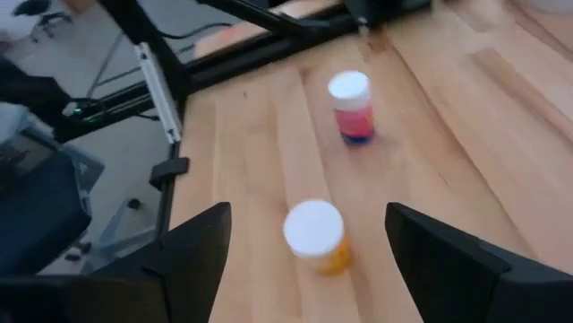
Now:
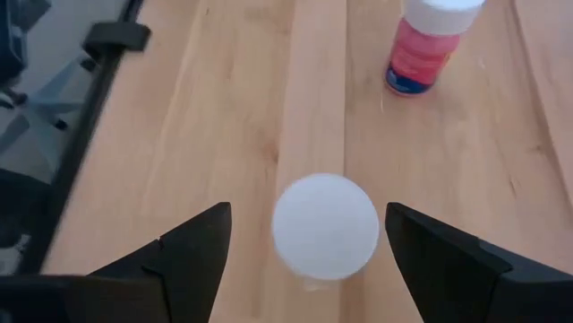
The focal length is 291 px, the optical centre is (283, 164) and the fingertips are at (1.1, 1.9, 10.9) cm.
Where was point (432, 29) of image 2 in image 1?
[349, 108]
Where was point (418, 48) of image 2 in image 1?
[350, 118]
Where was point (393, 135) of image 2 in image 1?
[358, 172]
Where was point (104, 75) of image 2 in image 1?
[167, 195]
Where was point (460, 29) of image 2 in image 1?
[363, 102]
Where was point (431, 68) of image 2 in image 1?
[363, 127]
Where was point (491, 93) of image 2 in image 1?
[413, 126]
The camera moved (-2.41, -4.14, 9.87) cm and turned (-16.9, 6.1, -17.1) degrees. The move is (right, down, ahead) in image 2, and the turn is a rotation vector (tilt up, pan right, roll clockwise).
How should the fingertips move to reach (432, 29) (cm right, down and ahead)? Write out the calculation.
Match in image 1: (349, 108)
Lens distortion: small
Without the rotation = (349, 108) rotated by (16.9, -6.1, 17.1) degrees = (350, 34)
Shift in x = 350 − 432 = -82 px
Pixels from centre = 350 − 283 = 67 px
Depth = (focal length × move right − pixels from centre × move ahead) ÷ shift = (291 × (-2.41) − 67 × 9.87) ÷ (-82) = (-701.31 − 661.29) ÷ (-82) = -1362.6 ÷ (-82) = 16.6 cm
Right of the camera = (x − centre x) × depth ÷ focal length = (432 − 283) × 16.6 ÷ 291 = 8.5 cm
Down from the camera = (y − centre y) × depth ÷ focal length = (29 − 164) × 16.6 ÷ 291 = -7.7 cm
Offset = (right, down, depth) − fingertips = (8.5, -7.7, 16.6) − (1.1, 1.9, 10.9) = (7.4, -9.6, 5.7) cm
Between the fingers? no
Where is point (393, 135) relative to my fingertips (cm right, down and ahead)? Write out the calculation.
Match in image 1: (358, 172)
Lens distortion: small
Without the rotation = (358, 172) rotated by (16.9, -6.1, 17.1) degrees = (335, 104)
Shift in x = 335 − 393 = -58 px
Pixels from centre = 335 − 283 = 52 px
Depth = (focal length × move right − pixels from centre × move ahead) ÷ shift = (291 × (-2.41) − 52 × 9.87) ÷ (-58) = (-701.31 − 513.24) ÷ (-58) = -1214.55 ÷ (-58) = 20.9 cm
Right of the camera = (x − centre x) × depth ÷ focal length = (393 − 283) × 20.9 ÷ 291 = 7.9 cm
Down from the camera = (y − centre y) × depth ÷ focal length = (135 − 164) × 20.9 ÷ 291 = -2.1 cm
Offset = (right, down, depth) − fingertips = (7.9, -2.1, 20.9) − (1.1, 1.9, 10.9) = (6.8, -4.0, 10.0) cm
Between the fingers? no
